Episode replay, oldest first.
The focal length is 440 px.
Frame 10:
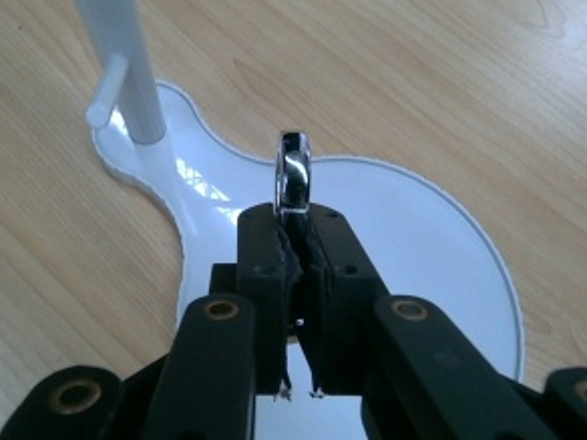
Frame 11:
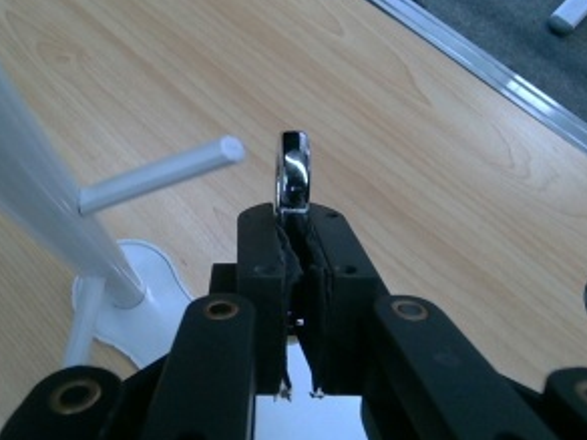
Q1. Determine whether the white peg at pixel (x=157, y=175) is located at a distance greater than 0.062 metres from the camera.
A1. yes

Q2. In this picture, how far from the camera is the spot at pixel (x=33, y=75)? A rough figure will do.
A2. 0.28 metres

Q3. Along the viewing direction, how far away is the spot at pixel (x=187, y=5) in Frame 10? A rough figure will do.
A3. 0.27 metres

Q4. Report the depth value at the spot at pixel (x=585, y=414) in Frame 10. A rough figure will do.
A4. 0.06 metres

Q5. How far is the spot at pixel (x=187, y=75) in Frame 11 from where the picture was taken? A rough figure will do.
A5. 0.30 metres

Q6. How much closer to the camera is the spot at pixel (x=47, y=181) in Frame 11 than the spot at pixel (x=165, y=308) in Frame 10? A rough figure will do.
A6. 0.12 metres

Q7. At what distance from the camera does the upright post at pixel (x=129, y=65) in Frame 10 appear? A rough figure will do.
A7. 0.16 metres

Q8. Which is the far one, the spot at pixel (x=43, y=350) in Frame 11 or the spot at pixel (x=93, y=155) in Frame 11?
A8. the spot at pixel (x=93, y=155) in Frame 11

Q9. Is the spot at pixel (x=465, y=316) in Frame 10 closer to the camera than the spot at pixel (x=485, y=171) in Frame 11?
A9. yes

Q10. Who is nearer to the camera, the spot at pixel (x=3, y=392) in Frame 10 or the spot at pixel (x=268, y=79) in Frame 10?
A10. the spot at pixel (x=3, y=392) in Frame 10

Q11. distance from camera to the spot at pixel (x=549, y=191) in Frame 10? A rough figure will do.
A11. 0.27 metres

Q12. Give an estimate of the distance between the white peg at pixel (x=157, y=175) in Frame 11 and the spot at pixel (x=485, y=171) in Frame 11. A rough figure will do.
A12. 0.26 metres

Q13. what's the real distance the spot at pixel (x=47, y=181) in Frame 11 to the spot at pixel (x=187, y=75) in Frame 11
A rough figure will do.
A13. 0.23 metres

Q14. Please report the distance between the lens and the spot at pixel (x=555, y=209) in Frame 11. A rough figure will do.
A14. 0.31 metres

